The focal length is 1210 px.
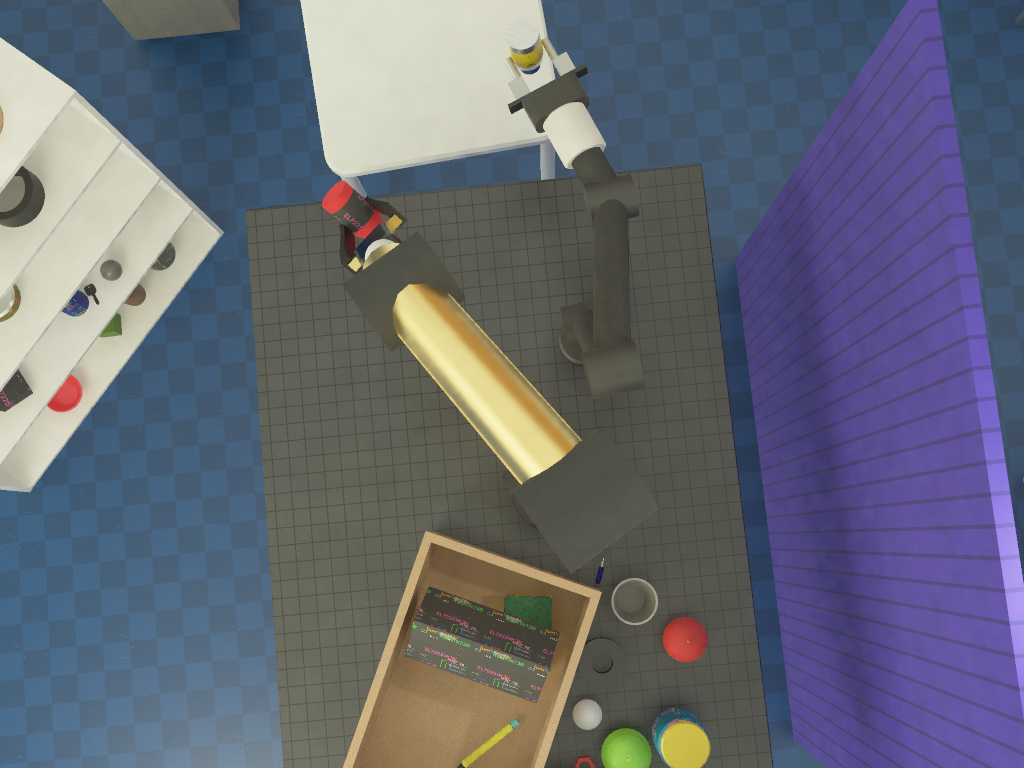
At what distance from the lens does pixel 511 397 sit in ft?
4.115

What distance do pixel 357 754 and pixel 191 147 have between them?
60.71 inches

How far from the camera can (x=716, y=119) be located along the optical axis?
8.736 ft

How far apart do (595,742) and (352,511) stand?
0.495 meters

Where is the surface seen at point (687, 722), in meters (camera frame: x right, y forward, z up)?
(0.239, 1.644, -0.461)

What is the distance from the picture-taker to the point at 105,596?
2567 millimetres

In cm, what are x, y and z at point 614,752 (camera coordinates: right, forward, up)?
(14.5, 170.4, -52.0)

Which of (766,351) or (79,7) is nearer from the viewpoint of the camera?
(766,351)

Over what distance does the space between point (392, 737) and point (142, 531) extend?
103.7cm

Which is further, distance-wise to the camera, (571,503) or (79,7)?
(79,7)

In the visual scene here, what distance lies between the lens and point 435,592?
1.707 metres

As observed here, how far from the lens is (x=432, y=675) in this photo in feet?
5.847

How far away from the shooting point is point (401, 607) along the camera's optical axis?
1681 millimetres

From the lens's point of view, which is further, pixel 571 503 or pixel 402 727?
pixel 402 727

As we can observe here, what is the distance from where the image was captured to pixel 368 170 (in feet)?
7.216

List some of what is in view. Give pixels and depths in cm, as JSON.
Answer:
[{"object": "box", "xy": [482, 644], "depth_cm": 164.9}, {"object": "bottle", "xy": [524, 45], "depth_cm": 159.7}]

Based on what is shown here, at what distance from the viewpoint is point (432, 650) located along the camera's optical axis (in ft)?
5.504

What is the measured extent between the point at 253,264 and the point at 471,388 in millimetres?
718
